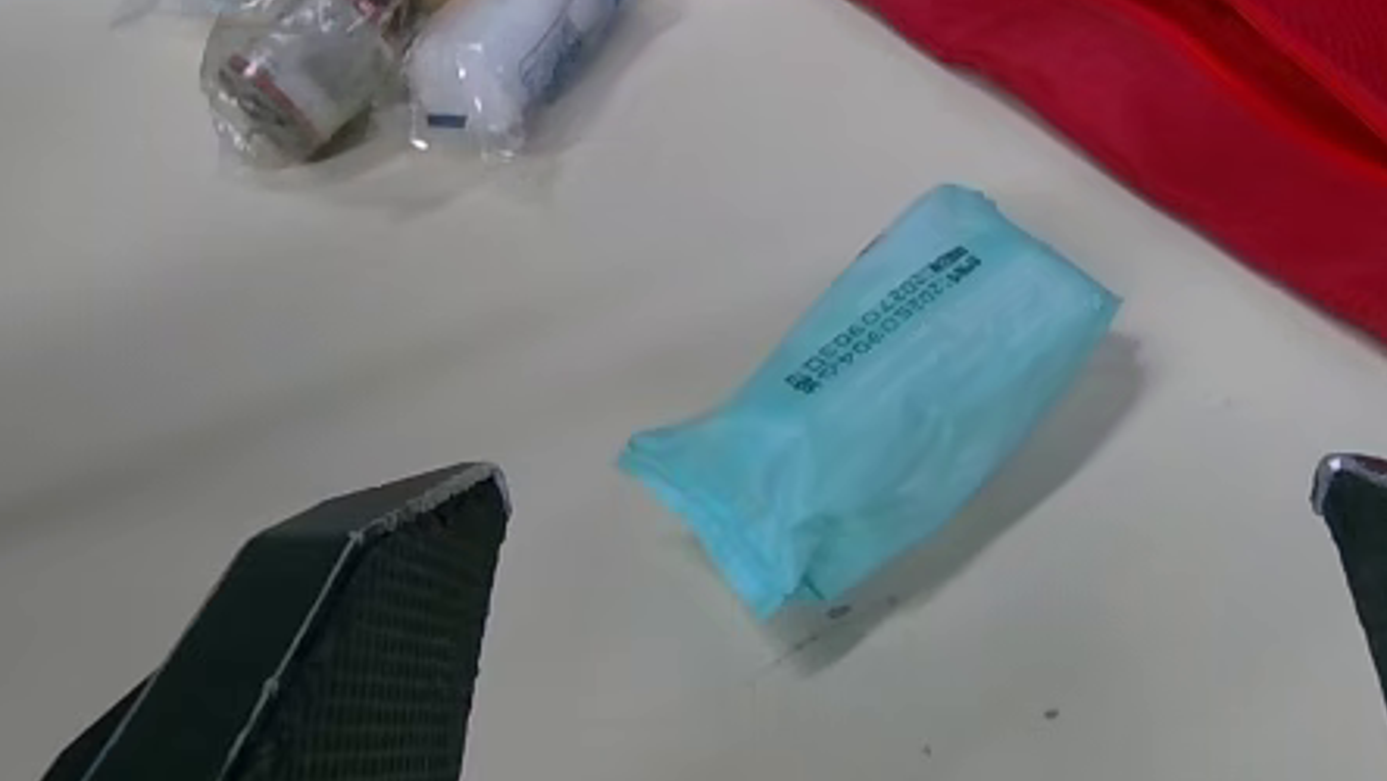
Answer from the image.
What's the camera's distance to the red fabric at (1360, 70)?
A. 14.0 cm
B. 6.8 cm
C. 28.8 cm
C. 28.8 cm
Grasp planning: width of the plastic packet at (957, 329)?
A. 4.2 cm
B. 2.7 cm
A. 4.2 cm
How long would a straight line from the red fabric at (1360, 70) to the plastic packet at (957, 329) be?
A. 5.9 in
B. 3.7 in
A. 5.9 in
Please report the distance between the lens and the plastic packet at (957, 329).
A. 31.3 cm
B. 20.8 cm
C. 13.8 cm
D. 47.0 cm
B. 20.8 cm
